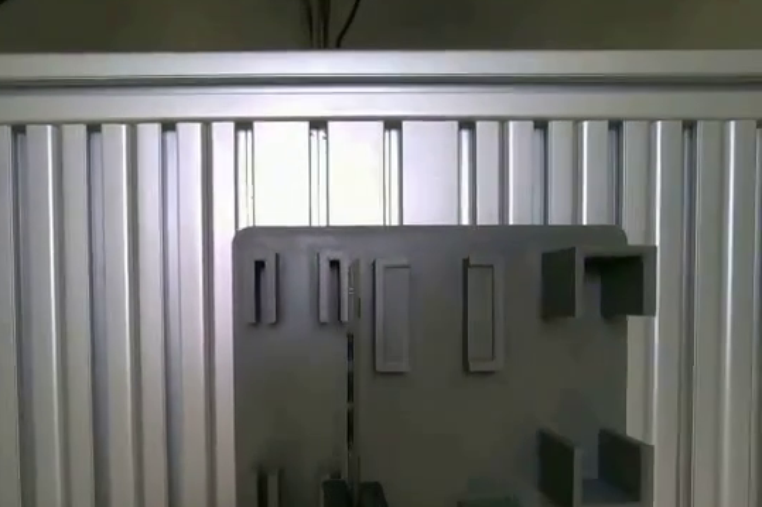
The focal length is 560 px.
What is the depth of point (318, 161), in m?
0.30
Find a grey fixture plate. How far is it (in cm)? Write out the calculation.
Position in the image: (465, 369)
Edge pixels: (236, 401), (624, 401)
Size in the image = 624 - 236 = 388 px
Physical size: about 20.4 cm
Depth = focal length * physical size / size in the image = 560 * 20.4 / 388 = 29.4 cm
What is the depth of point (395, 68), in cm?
29.3
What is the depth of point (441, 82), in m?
0.30
